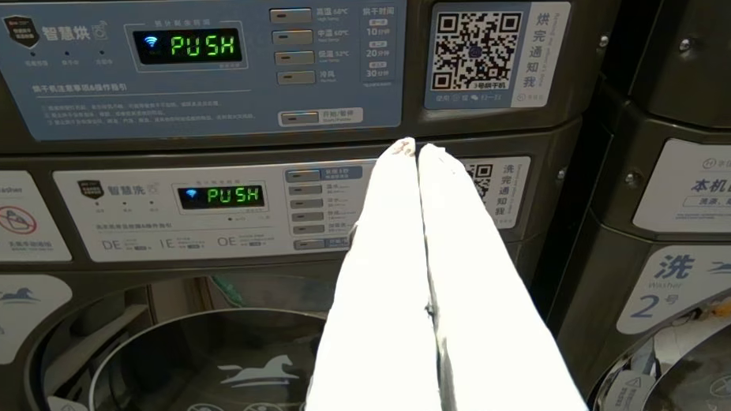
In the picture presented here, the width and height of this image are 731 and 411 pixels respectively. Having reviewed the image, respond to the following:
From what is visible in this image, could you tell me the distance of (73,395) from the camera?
0.649 metres

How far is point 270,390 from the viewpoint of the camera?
2.232 ft

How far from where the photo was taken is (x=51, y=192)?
433 millimetres

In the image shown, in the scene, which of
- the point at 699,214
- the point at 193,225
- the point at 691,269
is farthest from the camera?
the point at 691,269

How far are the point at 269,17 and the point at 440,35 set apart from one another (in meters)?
0.121

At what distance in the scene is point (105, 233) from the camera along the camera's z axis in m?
0.464

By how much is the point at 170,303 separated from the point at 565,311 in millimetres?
461

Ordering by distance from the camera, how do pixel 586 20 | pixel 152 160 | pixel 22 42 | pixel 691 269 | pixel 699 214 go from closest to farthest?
pixel 22 42 → pixel 586 20 → pixel 152 160 → pixel 699 214 → pixel 691 269

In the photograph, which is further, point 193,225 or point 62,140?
point 193,225

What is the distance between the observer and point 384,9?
348 millimetres

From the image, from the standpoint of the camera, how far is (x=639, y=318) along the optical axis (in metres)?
0.605

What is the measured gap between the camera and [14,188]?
431 mm

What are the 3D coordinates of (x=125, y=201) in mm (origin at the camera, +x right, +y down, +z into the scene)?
(-203, -4, 440)

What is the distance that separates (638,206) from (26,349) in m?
0.675

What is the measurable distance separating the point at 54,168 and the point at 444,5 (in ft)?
1.085

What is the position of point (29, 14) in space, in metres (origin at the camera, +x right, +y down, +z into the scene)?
(-0.220, -0.125, 0.335)

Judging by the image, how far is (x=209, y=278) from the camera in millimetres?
516

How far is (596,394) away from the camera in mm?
719

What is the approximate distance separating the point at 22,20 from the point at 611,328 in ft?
2.136

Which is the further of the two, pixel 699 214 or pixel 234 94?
pixel 699 214

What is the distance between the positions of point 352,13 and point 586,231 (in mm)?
369

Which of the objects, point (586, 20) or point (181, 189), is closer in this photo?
point (586, 20)

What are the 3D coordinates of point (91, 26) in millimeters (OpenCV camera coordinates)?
(-181, -119, 340)
